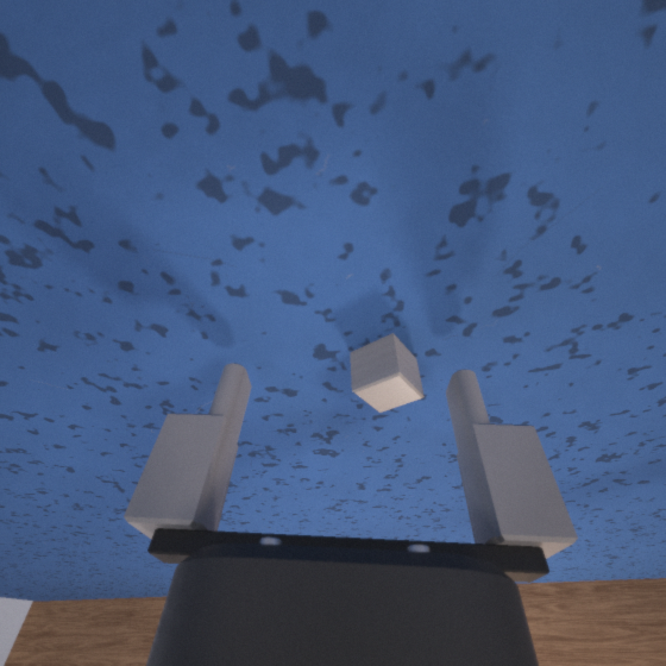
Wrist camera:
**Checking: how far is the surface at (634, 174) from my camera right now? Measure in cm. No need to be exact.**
9

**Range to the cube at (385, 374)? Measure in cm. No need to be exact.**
13

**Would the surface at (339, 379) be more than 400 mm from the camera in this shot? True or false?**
False

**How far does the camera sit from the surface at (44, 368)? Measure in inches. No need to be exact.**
6

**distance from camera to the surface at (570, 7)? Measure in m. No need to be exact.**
0.07

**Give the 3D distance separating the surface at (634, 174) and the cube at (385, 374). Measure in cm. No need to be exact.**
9

